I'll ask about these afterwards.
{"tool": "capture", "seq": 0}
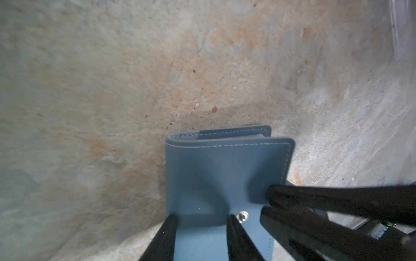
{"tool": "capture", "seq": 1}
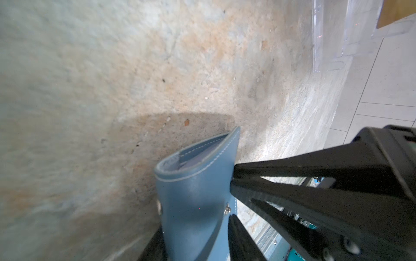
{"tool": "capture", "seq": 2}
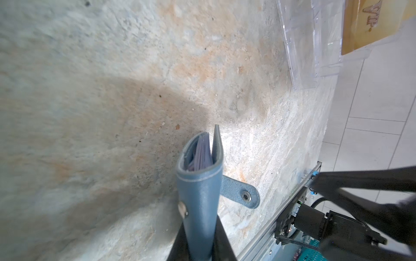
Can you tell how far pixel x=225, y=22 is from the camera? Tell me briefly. Roughly 12.1 centimeters.
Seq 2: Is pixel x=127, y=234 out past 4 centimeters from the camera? Yep.
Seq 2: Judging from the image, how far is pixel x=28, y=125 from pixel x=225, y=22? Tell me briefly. The distance is about 14.0 centimeters.
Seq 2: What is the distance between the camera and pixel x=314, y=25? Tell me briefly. Somewhere near 18.5 centimeters.
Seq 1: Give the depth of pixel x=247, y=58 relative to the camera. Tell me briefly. Depth: 10.4 centimeters.
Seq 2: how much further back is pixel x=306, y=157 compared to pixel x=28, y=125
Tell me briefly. The gap is 35.5 centimeters.
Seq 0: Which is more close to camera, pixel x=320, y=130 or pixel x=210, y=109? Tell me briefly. The closer one is pixel x=210, y=109.
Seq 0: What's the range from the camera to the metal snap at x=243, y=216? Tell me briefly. Looks like 9.7 centimeters.
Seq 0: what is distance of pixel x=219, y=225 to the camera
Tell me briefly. That's 9.6 centimeters.
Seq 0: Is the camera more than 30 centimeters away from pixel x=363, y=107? Nope.
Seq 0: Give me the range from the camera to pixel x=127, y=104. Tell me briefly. Its depth is about 7.4 centimeters.
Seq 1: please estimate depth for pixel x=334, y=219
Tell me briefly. Roughly 6.6 centimeters.
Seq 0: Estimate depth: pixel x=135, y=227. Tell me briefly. That's 9.4 centimeters.
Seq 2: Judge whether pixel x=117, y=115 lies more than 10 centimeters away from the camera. Nope.
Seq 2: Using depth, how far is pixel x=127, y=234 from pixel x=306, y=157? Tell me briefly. Looks like 47.7 centimeters.
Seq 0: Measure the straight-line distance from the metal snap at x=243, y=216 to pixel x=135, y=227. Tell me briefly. 7.1 centimeters
